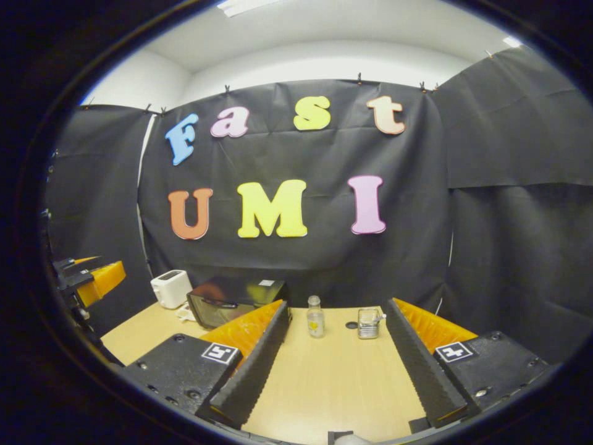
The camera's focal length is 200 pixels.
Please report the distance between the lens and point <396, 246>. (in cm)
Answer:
Maybe 77.1 cm.
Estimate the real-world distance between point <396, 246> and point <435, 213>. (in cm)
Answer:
Roughly 24.1 cm in a straight line.
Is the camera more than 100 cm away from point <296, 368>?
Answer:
no
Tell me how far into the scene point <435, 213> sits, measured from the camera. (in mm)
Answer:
Approximately 724 mm.
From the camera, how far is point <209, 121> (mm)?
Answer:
About 880 mm from the camera.
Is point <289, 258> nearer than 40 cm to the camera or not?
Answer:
no
